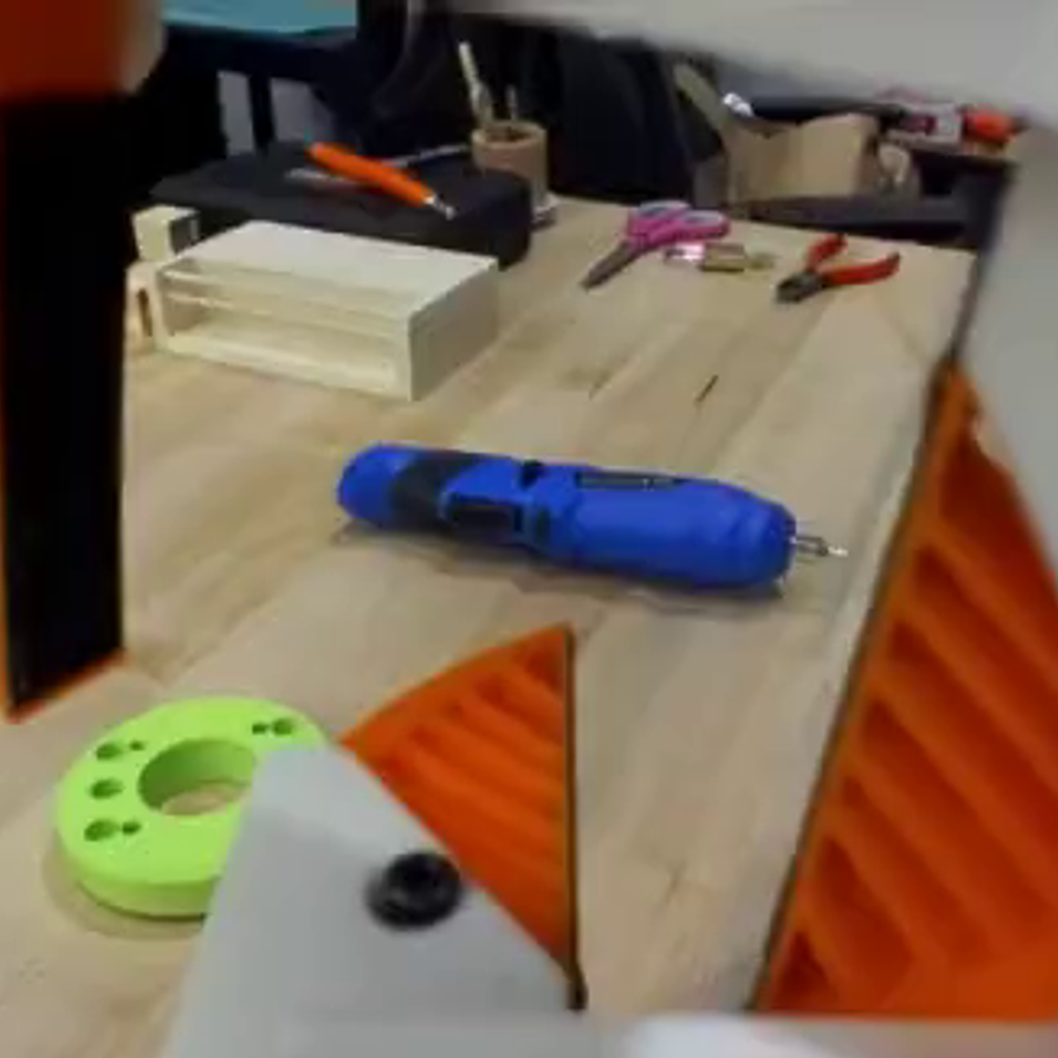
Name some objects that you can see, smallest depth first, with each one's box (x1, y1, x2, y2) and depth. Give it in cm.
- lime green plastic ring: [55, 699, 327, 919]; 36.9 cm
- blue electric screwdriver: [336, 443, 844, 589]; 49.4 cm
- wooden box: [149, 223, 498, 401]; 70.6 cm
- orange pen: [307, 142, 456, 220]; 80.5 cm
- red-handled pliers: [777, 233, 903, 304]; 84.0 cm
- black case: [152, 142, 534, 265]; 84.2 cm
- wooden cup: [472, 120, 550, 204]; 92.2 cm
- pink-handled scissors: [582, 201, 731, 288]; 93.3 cm

